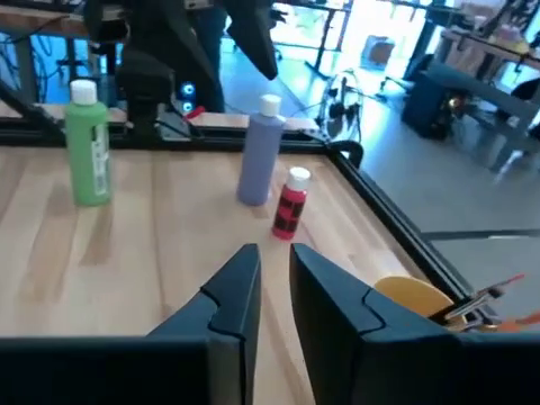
Q1. I want to know how far the purple bottle @ [266, 127] is from the camera.
A1. Somewhere near 500 mm.

Q2. The purple bottle @ [266, 127] width?
A2. Around 48 mm, I'd say.

Q3. What's the overall length of the purple bottle @ [266, 127]?
A3. 167 mm end to end.

